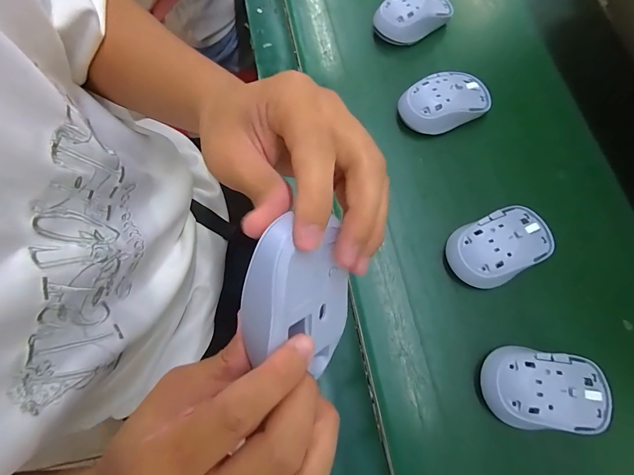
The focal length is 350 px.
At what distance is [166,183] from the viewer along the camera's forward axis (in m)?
0.401

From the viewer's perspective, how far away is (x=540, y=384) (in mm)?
277

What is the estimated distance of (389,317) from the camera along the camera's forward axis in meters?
0.333

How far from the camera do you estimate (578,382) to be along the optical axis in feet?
0.920

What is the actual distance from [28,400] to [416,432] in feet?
0.926

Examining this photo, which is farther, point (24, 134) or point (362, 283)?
point (362, 283)

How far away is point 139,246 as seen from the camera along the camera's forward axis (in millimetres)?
322

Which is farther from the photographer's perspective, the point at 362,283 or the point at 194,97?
the point at 362,283

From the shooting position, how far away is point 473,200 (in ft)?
1.227

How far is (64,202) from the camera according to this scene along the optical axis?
0.257 meters

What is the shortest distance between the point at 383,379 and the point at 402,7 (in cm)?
42.0

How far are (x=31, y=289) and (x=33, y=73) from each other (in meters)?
0.132

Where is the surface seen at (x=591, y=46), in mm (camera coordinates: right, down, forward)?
(334, -233, 428)

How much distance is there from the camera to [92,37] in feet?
0.915

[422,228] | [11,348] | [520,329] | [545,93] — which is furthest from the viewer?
[545,93]

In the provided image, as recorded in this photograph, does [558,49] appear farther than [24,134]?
Yes

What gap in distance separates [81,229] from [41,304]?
0.227 ft

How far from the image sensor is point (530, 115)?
40.6cm

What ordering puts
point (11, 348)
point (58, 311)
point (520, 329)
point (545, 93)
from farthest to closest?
1. point (545, 93)
2. point (520, 329)
3. point (58, 311)
4. point (11, 348)

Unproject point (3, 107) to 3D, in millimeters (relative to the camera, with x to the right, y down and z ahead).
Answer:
(-177, -73, 199)

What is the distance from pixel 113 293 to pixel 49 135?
0.137 m

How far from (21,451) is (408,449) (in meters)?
0.269

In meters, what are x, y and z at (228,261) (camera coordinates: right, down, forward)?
(-0.115, 0.032, 0.458)
